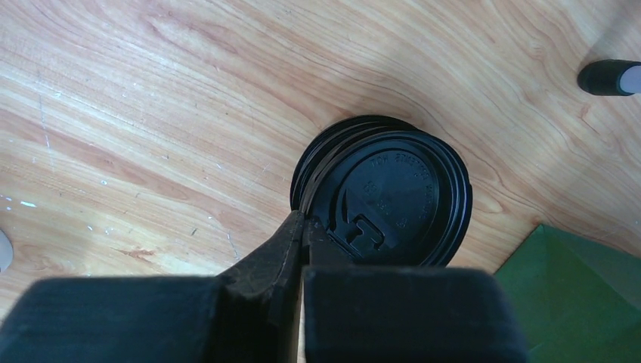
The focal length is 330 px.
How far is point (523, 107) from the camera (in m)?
0.199
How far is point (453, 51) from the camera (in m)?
0.181
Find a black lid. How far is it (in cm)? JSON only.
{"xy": [381, 183], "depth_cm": 16.8}
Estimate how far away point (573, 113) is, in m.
0.203
